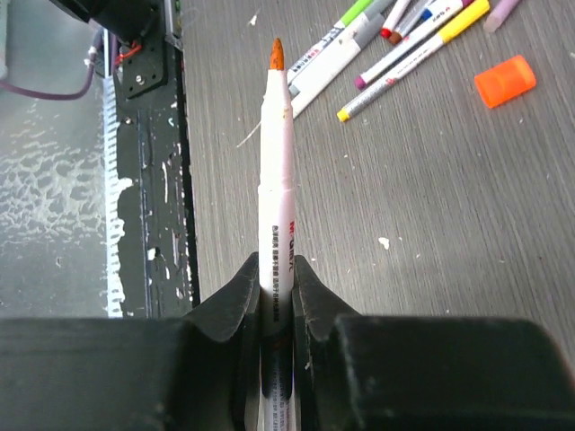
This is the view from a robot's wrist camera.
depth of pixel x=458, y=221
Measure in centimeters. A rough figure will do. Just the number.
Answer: 26
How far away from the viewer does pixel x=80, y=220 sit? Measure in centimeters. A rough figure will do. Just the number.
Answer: 46
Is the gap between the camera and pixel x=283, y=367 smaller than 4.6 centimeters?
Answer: Nope
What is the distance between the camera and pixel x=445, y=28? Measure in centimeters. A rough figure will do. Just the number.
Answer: 28
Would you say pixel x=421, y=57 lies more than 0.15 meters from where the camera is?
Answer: Yep
